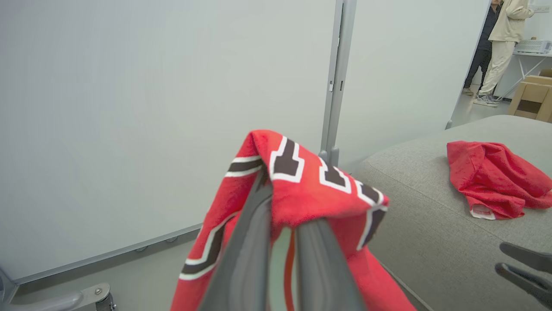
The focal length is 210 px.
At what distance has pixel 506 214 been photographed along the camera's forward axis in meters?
0.340

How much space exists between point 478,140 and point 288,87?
23.46 inches

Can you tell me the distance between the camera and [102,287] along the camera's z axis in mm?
475

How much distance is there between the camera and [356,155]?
3.083ft

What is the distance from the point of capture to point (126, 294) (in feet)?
1.745

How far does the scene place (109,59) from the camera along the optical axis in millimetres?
406

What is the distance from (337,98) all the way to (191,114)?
1.634 ft

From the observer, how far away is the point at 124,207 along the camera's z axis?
53.5 cm

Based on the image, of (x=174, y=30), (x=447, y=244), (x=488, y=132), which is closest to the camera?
(x=447, y=244)

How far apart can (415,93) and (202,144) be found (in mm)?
962

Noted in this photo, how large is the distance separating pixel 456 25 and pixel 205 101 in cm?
115.4

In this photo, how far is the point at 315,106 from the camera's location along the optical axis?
2.356ft

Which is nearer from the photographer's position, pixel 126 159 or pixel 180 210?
pixel 126 159

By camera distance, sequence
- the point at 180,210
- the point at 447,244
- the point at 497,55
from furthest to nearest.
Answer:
1. the point at 497,55
2. the point at 180,210
3. the point at 447,244

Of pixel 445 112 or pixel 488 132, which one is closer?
pixel 488 132

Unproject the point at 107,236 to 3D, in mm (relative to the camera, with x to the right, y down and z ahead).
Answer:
(-449, 234, 541)

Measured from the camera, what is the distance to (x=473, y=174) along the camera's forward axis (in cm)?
38.7

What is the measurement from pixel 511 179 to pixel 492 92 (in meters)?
3.886

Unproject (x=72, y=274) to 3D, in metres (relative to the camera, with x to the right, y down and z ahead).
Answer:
(-0.584, 0.362, 0.561)

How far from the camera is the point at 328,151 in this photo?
0.838m

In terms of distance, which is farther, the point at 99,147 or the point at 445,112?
the point at 445,112

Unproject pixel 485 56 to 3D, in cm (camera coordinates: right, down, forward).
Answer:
(291.3, -128.0, 277.5)

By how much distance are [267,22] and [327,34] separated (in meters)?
0.211
